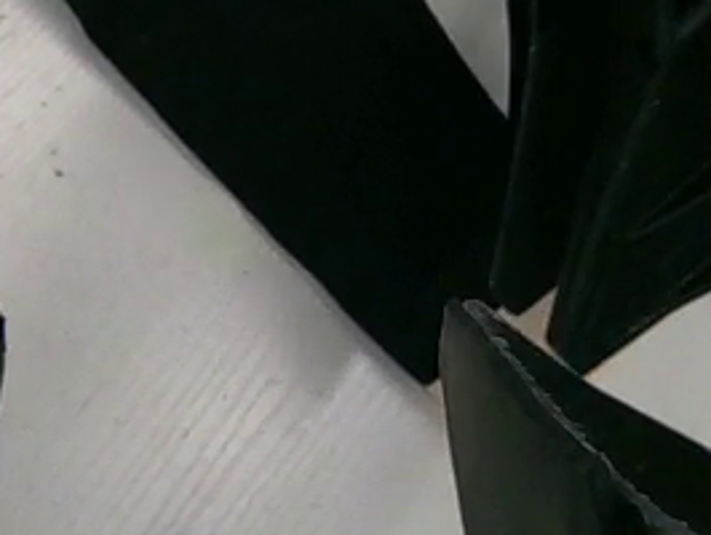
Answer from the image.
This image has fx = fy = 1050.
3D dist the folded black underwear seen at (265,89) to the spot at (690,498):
24.8 cm.
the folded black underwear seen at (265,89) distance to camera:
31.7 cm.
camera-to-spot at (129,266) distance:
29.8 cm.
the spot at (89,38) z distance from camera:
30.0 cm.
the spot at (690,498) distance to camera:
8.6 cm.
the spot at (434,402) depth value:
33.6 cm.
